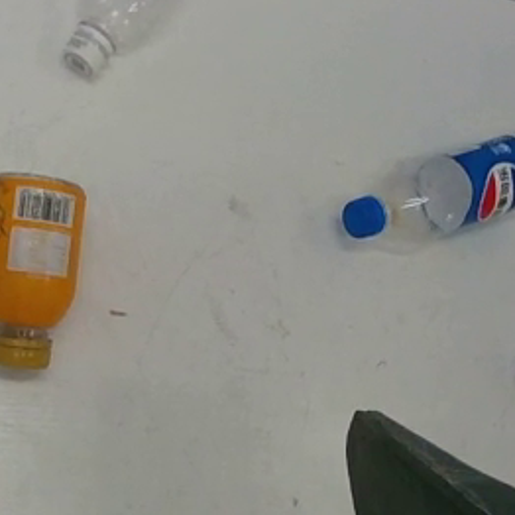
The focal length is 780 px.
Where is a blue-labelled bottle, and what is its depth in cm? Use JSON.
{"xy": [433, 197], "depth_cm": 61.1}
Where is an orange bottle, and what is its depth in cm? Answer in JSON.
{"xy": [36, 213], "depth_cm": 46.3}
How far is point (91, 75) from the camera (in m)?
0.568
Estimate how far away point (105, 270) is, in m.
0.544
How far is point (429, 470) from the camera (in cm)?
10.8
